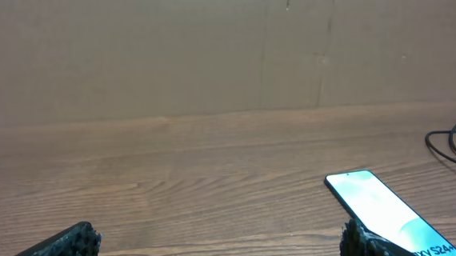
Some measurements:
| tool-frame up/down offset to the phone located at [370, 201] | down by 0.143 metres |
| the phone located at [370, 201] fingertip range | 0.314 metres |
